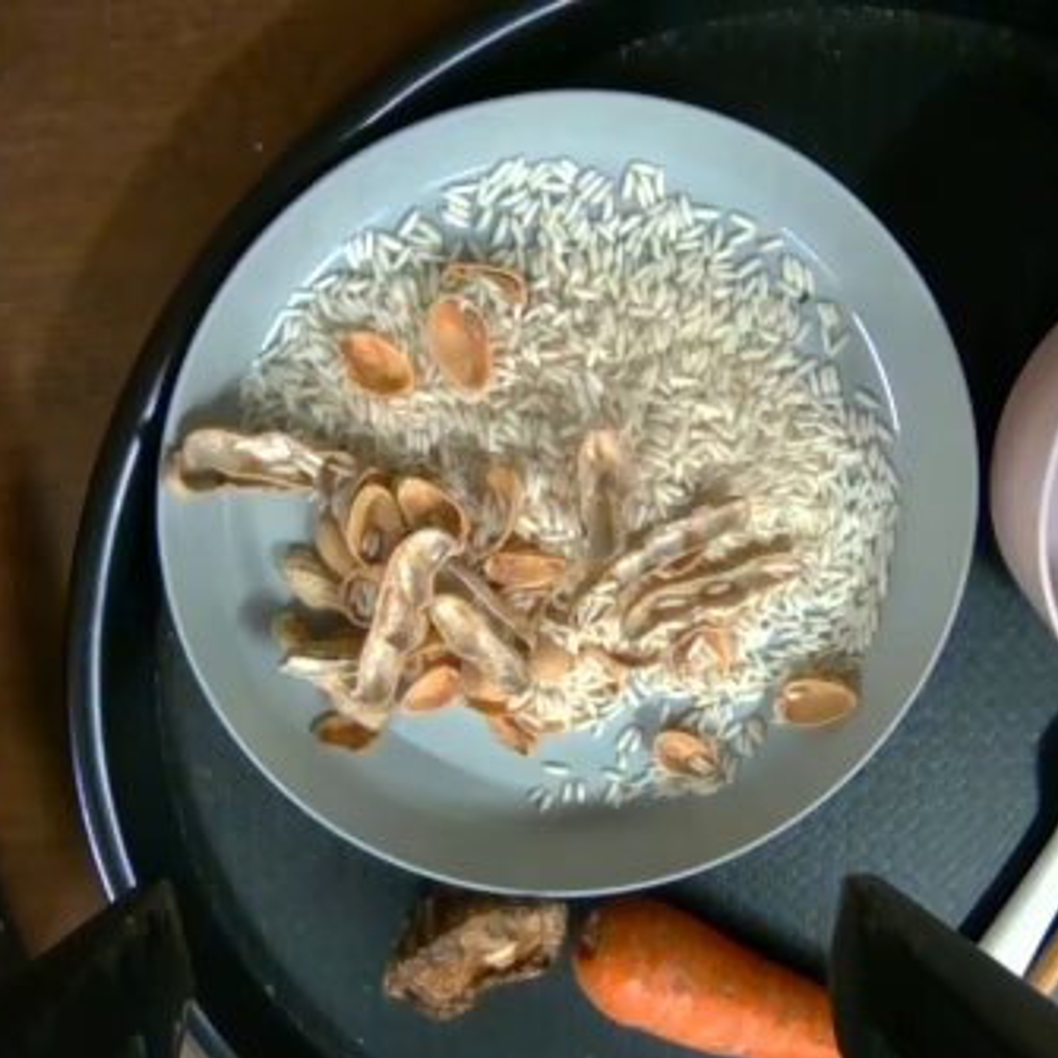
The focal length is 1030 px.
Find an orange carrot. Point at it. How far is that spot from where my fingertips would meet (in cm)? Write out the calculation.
Where the fingertips would meet: at (507, 933), depth ≈ 9.5 cm
Orange carrot: at (680, 983), depth ≈ 25.6 cm
Forward = object depth − fingertip depth = 25.6 − 9.5 = 16.1 cm
Right of the fingertips ≈ 4.2 cm
Down from the fingertips ≈ 7.0 cm
Total distance = √(forward² + right² + down²) = √(16.1² + 4.2² + 7.0²) = 18.1 cm
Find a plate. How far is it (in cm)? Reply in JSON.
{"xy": [427, 800], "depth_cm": 26.4}
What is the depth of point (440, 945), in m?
0.26
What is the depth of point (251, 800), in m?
0.27
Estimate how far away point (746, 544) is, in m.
0.24
